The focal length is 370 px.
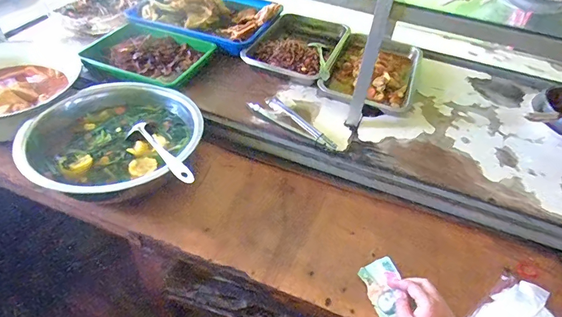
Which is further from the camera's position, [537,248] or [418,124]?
[418,124]

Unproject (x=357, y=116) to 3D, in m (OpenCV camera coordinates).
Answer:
(0.155, -0.085, 0.743)

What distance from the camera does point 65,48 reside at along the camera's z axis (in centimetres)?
87.7

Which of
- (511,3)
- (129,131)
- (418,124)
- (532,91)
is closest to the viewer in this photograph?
(511,3)

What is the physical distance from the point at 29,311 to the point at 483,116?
3.686ft

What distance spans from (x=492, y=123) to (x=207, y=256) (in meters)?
0.655

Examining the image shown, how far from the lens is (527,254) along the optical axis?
2.014ft

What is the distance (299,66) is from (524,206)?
535 millimetres

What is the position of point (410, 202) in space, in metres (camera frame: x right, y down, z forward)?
(0.239, 0.082, 0.681)

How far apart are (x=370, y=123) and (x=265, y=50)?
0.324 m

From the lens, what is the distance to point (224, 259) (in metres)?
0.565

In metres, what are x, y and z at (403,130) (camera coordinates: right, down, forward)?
(0.256, -0.059, 0.769)

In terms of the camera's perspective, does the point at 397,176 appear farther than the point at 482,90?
No

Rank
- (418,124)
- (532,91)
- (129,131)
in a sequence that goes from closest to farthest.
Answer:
(129,131) → (418,124) → (532,91)

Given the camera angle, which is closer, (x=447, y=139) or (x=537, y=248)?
(x=537, y=248)

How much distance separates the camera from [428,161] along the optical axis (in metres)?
0.696

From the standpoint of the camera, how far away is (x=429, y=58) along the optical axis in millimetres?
940

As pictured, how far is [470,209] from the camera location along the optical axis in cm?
64.5

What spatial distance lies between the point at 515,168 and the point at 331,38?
0.556 meters

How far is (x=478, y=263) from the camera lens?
60.7cm

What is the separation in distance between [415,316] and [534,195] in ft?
1.144

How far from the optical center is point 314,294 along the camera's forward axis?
0.541 meters

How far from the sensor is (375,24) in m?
0.626
